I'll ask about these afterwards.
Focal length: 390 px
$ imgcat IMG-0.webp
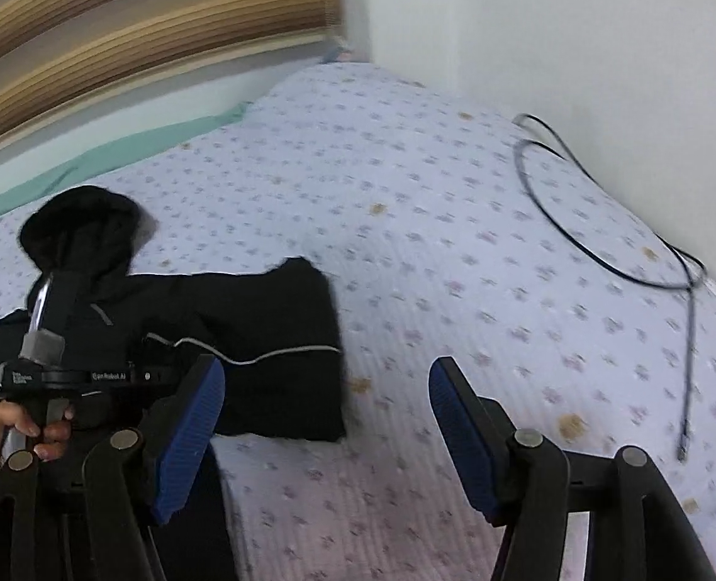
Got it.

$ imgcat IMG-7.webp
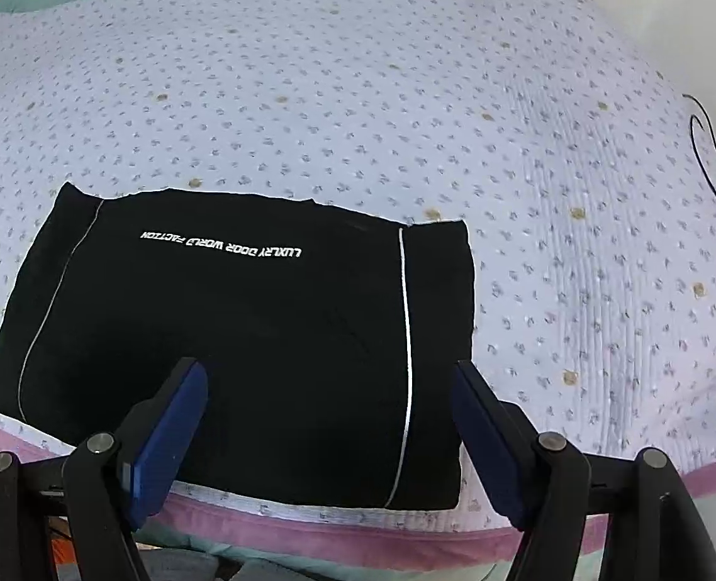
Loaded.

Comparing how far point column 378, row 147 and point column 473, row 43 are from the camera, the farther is point column 473, row 43.
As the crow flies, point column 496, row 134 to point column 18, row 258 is 30.8 in.
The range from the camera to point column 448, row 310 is 16.9 in.
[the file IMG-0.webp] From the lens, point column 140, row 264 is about 24.2 in away.
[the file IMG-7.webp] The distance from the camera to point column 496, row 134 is 22.2 in.
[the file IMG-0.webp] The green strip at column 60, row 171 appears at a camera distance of 30.2 in.
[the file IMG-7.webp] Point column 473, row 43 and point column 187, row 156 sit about 23.8 in from each other.
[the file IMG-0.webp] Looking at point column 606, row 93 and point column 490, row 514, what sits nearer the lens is point column 490, row 514.
